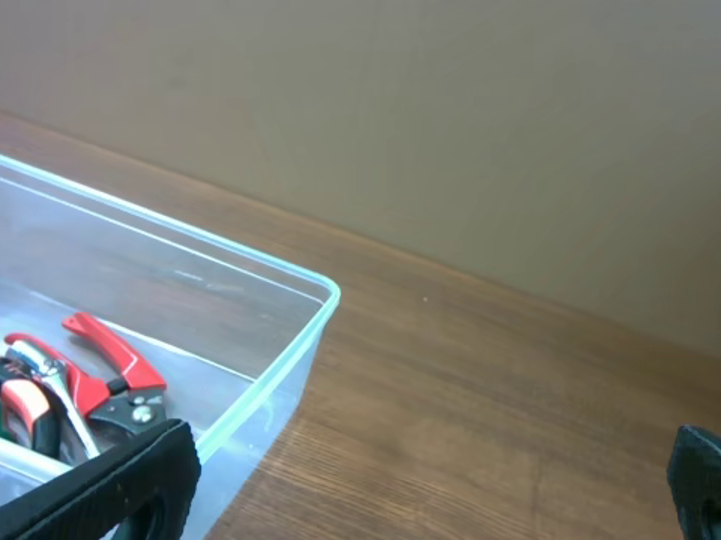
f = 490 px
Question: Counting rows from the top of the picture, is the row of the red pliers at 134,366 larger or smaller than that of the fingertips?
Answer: smaller

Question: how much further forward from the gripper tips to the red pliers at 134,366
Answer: about 18.7 cm

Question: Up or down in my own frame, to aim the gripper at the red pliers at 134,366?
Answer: down

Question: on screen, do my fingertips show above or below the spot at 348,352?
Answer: below

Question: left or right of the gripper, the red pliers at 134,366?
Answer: left

